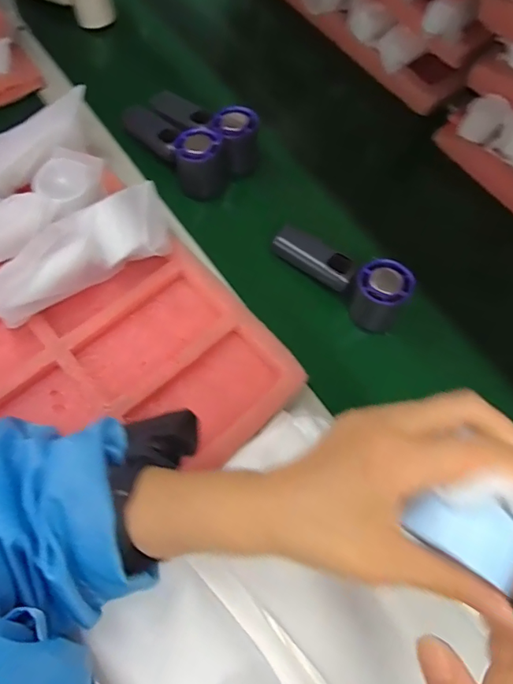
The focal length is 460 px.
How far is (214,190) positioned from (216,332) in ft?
0.648

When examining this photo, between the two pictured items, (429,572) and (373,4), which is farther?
(373,4)

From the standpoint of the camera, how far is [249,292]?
576 mm

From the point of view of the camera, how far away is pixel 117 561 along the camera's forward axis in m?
0.277

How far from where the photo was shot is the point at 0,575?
0.840ft

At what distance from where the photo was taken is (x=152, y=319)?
0.458 metres

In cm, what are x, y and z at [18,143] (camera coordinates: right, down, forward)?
(-25.1, -20.8, 45.6)

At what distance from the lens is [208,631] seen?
35.7cm

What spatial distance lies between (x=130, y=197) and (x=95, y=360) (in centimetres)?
16.3

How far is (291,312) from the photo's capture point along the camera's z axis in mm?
571

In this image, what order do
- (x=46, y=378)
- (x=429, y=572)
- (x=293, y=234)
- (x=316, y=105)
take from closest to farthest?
1. (x=429, y=572)
2. (x=46, y=378)
3. (x=293, y=234)
4. (x=316, y=105)

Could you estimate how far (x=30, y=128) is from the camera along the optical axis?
457mm

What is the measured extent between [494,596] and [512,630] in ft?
0.184

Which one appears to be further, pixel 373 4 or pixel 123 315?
pixel 373 4

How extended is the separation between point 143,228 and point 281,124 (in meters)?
0.407

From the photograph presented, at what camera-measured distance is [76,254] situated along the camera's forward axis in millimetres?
416

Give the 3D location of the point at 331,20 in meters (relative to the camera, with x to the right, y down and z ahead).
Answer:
(0.098, -0.443, 0.643)

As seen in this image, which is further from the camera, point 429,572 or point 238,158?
point 238,158

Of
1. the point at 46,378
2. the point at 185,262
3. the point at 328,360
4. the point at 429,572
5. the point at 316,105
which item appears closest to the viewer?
the point at 429,572

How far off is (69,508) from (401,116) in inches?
30.06

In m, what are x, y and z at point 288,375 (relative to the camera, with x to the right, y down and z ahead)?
(0.027, 0.032, 0.450)

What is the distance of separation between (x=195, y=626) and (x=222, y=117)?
20.19 inches

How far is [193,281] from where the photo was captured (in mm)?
468
